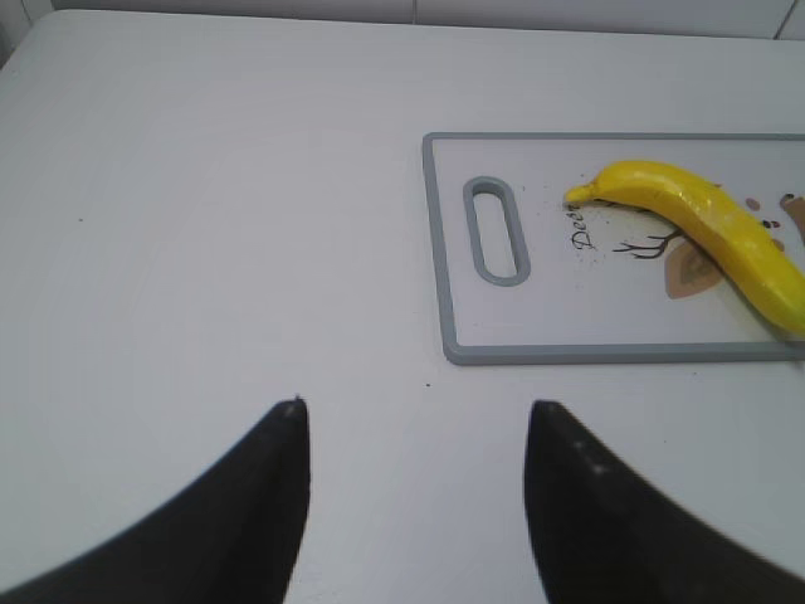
The axial distance from the jaws to the cutting board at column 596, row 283 is 30.6 cm.
Counting only the direction the gripper points, the banana is ahead of the jaw tips by 34.9 cm.
From the hand's current position, the cutting board is to the right.
To bring the tool in line with the banana, nudge it right.
